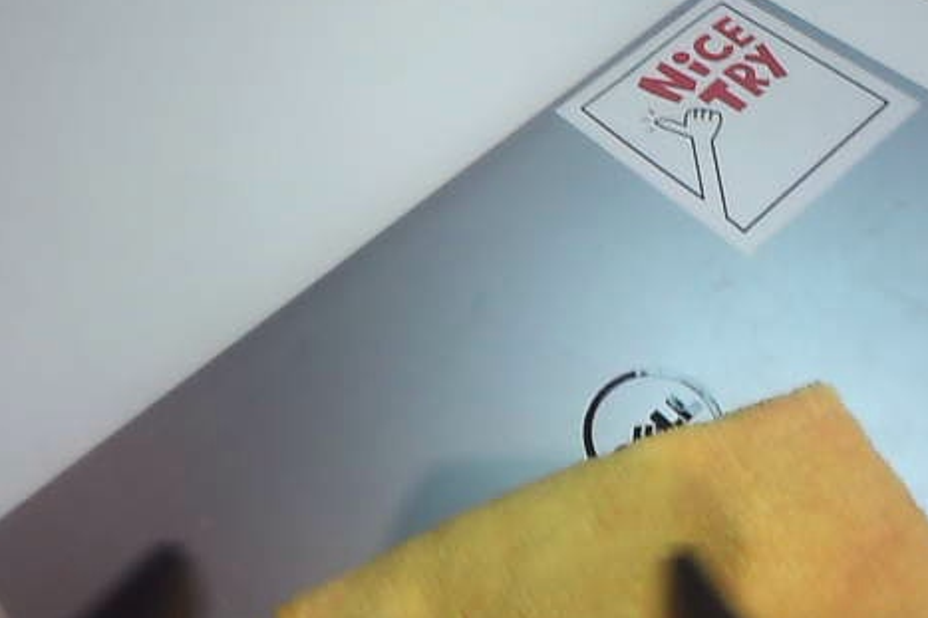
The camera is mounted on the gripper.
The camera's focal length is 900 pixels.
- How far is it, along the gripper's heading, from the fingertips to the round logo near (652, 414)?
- Something like 13.2 cm.
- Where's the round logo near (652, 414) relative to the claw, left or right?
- I'd say right.
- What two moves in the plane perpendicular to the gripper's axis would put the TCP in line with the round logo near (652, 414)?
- Go 4.6 cm to the right and 10.0 cm down.
